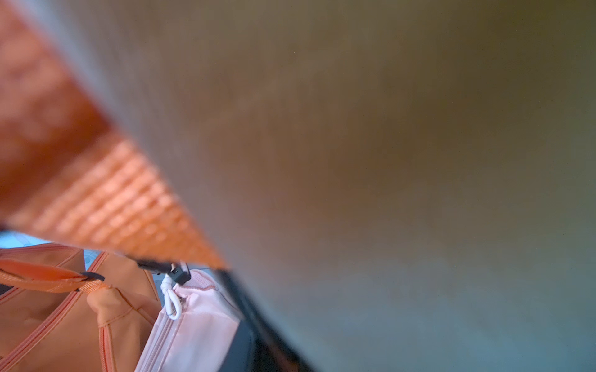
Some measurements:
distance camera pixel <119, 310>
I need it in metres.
0.209 metres
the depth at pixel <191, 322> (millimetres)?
215 millimetres
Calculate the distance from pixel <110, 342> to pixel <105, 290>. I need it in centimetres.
4.4 centimetres
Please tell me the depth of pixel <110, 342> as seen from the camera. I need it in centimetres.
19.7 centimetres
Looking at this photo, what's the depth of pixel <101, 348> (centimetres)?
19.5 centimetres
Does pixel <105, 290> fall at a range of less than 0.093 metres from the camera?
no
